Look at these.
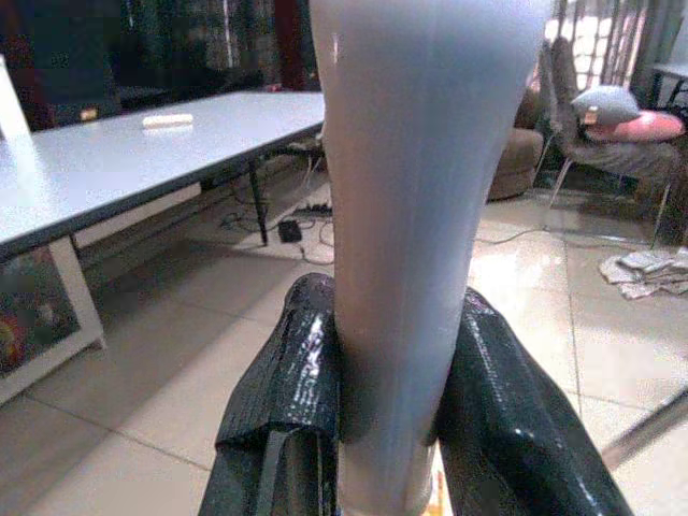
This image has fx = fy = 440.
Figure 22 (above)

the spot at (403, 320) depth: 6.1 cm.
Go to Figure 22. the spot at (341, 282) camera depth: 6.4 cm.
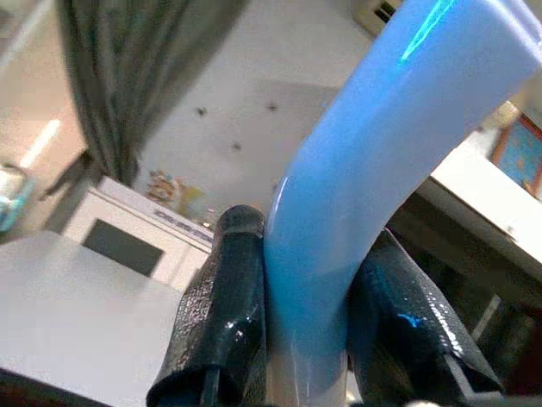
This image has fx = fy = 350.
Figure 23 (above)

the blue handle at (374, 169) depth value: 6.0 cm.
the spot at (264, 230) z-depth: 7.3 cm.
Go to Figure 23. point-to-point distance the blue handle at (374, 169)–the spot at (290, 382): 5.0 cm.
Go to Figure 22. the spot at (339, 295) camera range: 6.6 cm.
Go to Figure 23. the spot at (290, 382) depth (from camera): 7.7 cm.
